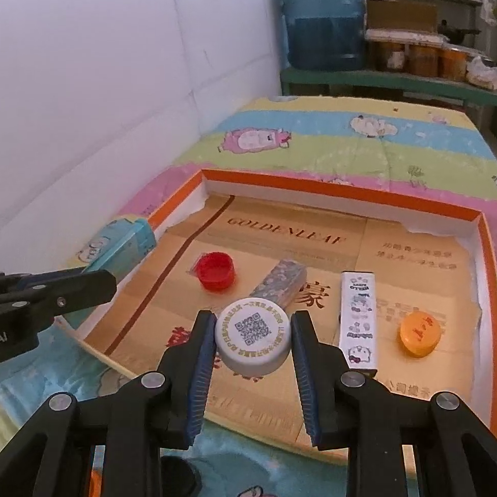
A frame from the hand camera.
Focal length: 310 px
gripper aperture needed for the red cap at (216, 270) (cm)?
approximately 3.0cm
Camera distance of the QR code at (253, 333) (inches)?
approximately 4.5in
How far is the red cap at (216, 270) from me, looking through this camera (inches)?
approximately 9.7in
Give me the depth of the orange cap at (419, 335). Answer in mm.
approximately 178mm
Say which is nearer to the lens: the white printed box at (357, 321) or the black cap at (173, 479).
the black cap
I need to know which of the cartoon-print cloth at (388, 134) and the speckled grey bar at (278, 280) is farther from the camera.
the cartoon-print cloth
